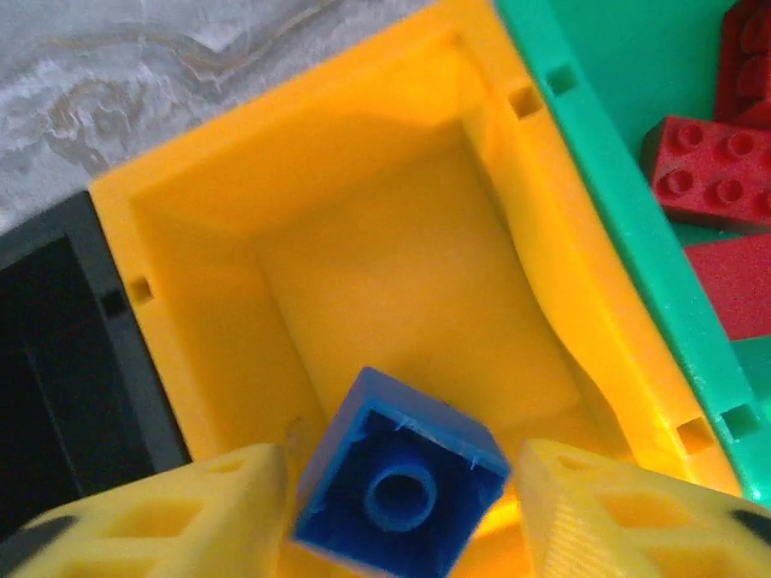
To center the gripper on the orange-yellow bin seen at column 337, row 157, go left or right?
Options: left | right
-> left
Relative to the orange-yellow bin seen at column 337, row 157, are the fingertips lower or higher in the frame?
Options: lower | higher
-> lower
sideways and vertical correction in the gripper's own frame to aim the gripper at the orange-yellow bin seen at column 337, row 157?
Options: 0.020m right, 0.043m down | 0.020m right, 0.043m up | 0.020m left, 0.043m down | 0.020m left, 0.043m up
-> 0.020m left, 0.043m up
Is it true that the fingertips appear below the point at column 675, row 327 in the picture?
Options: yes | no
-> yes
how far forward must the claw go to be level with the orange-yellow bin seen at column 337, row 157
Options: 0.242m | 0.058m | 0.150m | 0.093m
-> 0.093m
